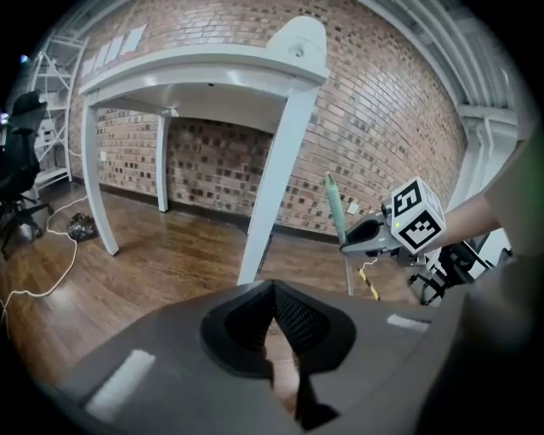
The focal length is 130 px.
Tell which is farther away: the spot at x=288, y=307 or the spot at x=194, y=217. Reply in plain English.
Looks like the spot at x=194, y=217.

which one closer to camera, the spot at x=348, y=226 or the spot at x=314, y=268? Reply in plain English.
The spot at x=314, y=268 is closer to the camera.

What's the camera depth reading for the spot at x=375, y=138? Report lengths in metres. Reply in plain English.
Estimated at 0.718 m.

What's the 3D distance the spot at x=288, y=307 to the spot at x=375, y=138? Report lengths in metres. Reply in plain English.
Roughly 1.209 m.

